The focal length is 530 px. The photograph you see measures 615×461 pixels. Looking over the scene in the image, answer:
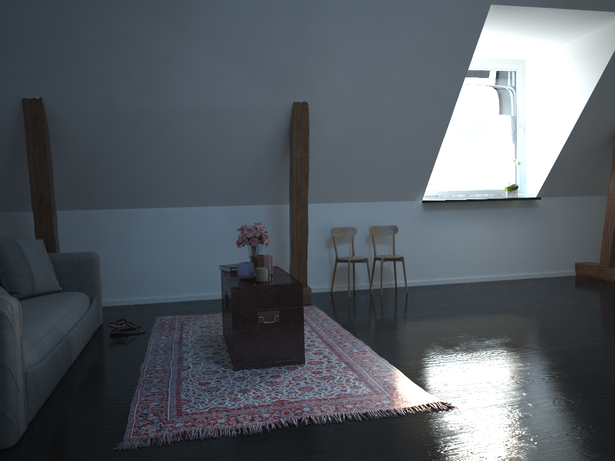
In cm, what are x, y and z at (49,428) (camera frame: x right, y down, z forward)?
(-114, 87, 235)

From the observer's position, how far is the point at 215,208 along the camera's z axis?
543 centimetres

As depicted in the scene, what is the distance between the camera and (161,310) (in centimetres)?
494

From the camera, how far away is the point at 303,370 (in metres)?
3.06

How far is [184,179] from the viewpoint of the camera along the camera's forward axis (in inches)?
202

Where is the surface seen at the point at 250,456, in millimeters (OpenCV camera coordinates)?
(-217, 865, 2038)

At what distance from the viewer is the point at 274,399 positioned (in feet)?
8.58

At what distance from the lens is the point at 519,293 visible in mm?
5330

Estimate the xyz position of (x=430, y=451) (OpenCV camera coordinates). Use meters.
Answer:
(0.47, 0.85, 2.04)

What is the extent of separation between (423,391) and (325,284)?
309 cm

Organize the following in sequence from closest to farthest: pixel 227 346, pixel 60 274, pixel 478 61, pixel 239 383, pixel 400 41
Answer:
pixel 239 383 < pixel 227 346 < pixel 60 274 < pixel 400 41 < pixel 478 61

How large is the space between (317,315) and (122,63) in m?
2.58

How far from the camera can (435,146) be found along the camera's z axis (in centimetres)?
543

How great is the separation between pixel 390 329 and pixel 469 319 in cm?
71

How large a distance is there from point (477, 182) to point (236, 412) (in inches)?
817

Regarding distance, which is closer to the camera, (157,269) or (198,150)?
(198,150)

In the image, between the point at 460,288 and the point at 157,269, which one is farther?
the point at 460,288

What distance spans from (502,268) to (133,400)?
475 cm

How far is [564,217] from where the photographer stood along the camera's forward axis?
6.35 meters

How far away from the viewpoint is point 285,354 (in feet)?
10.3

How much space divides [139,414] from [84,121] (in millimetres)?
2936

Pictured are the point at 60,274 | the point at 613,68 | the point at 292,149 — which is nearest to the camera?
the point at 60,274
